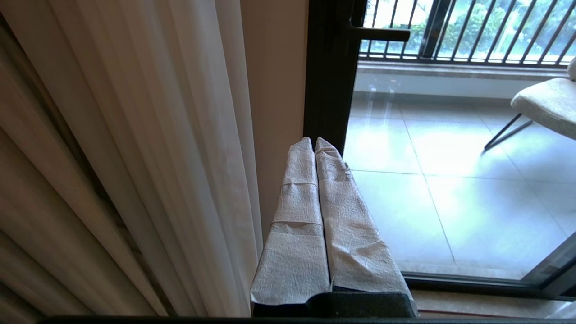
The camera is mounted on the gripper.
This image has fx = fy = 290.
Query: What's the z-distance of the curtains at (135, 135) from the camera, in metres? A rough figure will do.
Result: about 0.45 m
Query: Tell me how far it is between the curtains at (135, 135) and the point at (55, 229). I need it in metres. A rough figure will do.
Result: about 0.26 m
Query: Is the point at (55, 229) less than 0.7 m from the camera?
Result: yes
